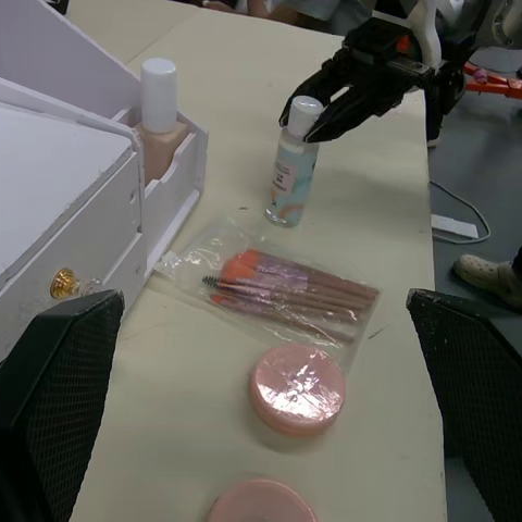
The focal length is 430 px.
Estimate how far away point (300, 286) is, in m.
0.31
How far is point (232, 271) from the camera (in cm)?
31.1
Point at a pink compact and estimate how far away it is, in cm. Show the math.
Pixel: (298, 383)
Edge pixels: (250, 389), (344, 389)
Size in the image = 344 - 250 = 94 px
Actual size ≈ 5.3 cm
Depth = focal length * actual size / size in the image = 430 * 5.3 / 94 = 24.2 cm
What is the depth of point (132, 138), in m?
0.21
